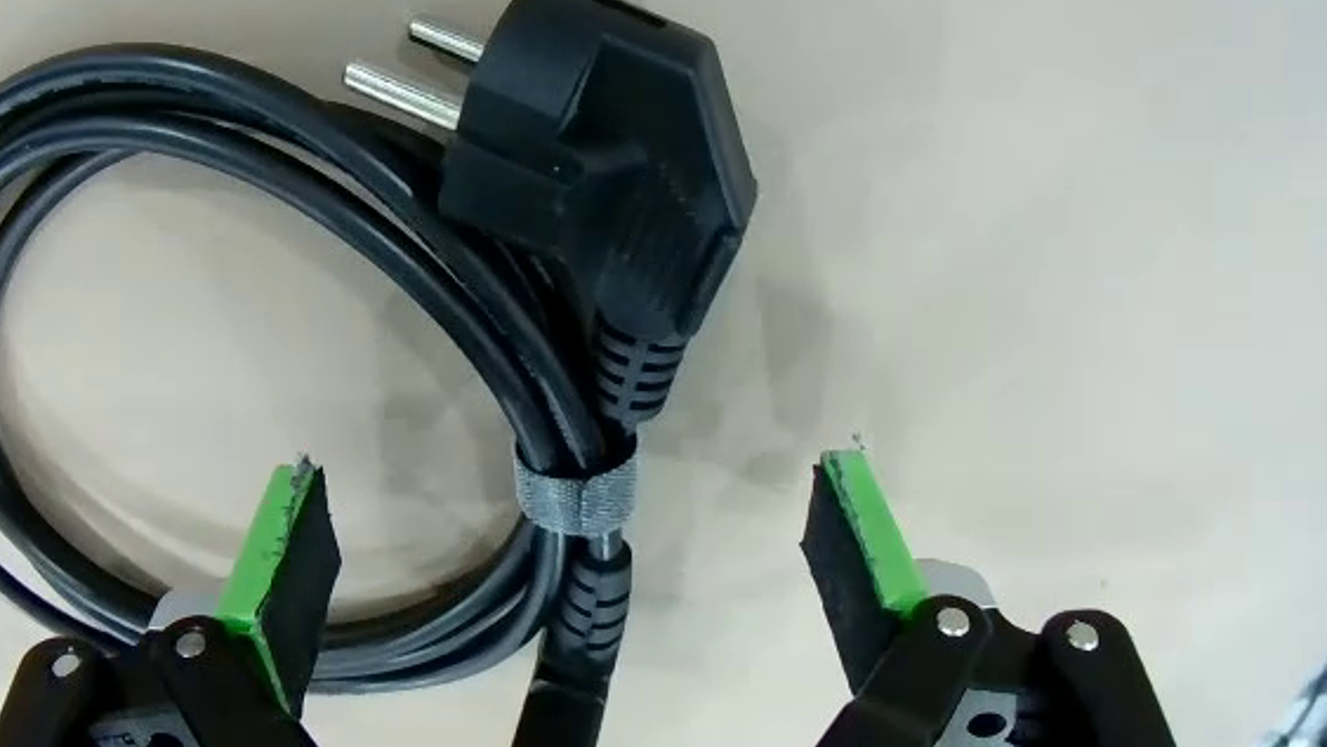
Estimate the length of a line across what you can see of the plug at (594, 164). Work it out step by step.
Physical size ≈ 3.4 cm
Edge pixels: (502, 239), (718, 64)
Size in pixels = √((718 − 502)² + (239 − 64)²) = 278 px
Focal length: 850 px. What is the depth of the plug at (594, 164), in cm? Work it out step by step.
Depth = focal length × physical size ÷ size in pixels = 850 × 3.4 ÷ 278 = 10.4 cm
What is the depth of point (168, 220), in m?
0.14
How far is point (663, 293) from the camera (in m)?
0.11
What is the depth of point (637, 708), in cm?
19.3
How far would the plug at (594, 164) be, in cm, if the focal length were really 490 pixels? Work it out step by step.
Depth = focal length × physical size ÷ size in pixels = 490 × 3.4 ÷ 278 = 6.0 cm
